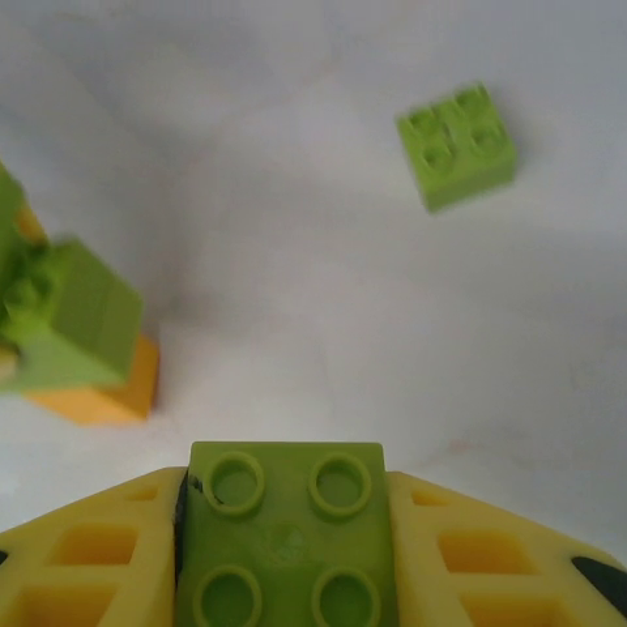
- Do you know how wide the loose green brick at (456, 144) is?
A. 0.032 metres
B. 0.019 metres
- A.
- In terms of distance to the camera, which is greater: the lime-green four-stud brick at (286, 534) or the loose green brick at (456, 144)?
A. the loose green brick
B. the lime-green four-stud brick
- A.
